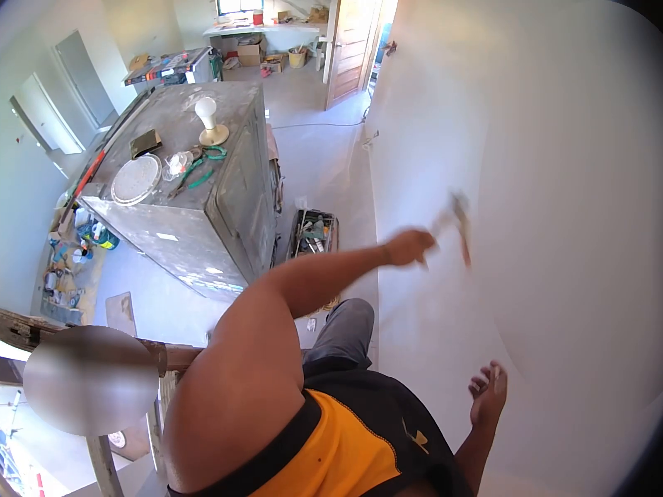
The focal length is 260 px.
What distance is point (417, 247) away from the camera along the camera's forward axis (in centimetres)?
44.6

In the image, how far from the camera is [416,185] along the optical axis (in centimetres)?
188.7

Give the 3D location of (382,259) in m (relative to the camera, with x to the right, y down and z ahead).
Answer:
(0.082, 0.018, 0.410)

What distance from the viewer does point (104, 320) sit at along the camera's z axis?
2.00m

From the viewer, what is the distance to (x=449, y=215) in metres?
0.43

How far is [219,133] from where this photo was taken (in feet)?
2.38

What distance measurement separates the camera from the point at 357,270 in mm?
389

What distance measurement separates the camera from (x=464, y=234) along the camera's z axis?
0.43m

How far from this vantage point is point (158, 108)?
2.555 ft

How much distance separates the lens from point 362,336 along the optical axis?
636 mm

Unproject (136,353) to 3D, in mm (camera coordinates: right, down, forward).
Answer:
(-142, 79, 136)

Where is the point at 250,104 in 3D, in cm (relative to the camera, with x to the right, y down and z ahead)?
(-30.4, -56.8, 84.7)
